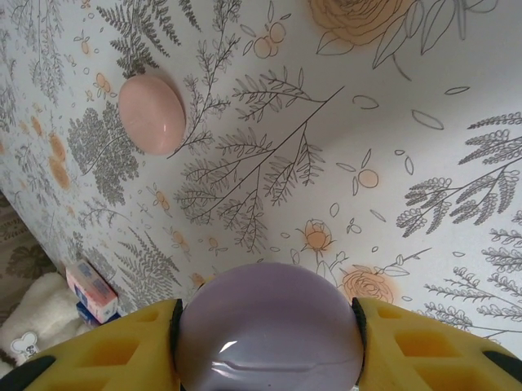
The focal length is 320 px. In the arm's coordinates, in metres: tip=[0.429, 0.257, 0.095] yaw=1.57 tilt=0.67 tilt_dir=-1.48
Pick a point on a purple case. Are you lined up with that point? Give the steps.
Purple case: pixel (269, 338)
Where the gripper would land if lowered straight down: (267, 316)
Error right in the picture ~ 0.011 m
Error up in the picture ~ 0.012 m (as if seen from straight overhead; perspective puts the point's pixel below the landing spot)
Picture right, in the arm's axes = (cos(yaw), sin(yaw)) = (cos(1.57), sin(1.57)) = (0.001, 1.000)
Picture up, in the arm's axes = (-sin(yaw), cos(yaw)) = (-1.000, 0.001)
Move = error right * picture right + error up * picture up = 0.011 * (0.001, 1.000) + 0.012 * (-1.000, 0.001) = (-0.012, 0.011) m
Goal = tip + move = (0.429, 0.257) + (-0.012, 0.011) = (0.417, 0.268) m
Length of the move = sqrt((-0.012)**2 + 0.011**2) = 0.016 m
Lined up (within 0.02 m)? 0.016 < 0.02, so yes
